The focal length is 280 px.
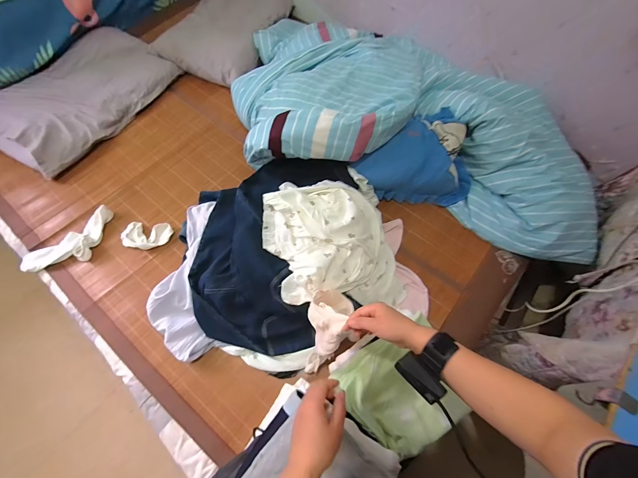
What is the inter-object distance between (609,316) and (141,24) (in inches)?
81.32

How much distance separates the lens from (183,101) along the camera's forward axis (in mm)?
1203

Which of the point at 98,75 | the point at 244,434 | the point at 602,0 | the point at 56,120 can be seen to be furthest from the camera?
the point at 98,75

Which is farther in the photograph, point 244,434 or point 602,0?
point 602,0

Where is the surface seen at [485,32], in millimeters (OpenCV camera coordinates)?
(609, -754, 1019)

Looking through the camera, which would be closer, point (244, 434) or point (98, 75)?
point (244, 434)

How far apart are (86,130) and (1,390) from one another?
1093 mm

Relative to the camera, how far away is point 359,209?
0.85m

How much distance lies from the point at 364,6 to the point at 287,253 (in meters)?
1.16

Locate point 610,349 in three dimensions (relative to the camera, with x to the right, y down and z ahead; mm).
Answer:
(594, 224, 568)

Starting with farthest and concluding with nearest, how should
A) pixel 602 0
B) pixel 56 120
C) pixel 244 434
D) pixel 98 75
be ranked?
pixel 98 75, pixel 56 120, pixel 602 0, pixel 244 434

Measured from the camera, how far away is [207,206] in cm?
89.6

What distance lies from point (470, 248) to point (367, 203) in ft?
1.25

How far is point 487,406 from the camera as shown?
358mm

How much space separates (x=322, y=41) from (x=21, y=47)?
114.8 centimetres

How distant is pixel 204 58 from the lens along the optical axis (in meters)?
1.16

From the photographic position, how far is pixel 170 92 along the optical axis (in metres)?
1.22

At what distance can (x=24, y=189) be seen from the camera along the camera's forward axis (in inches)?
39.22

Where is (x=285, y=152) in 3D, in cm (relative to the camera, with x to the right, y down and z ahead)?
(-9.8, -25.4, 82.3)

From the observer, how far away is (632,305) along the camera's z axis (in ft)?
1.98

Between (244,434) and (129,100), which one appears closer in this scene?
(244,434)

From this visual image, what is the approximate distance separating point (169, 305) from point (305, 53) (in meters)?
0.96

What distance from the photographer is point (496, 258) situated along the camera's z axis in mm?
911
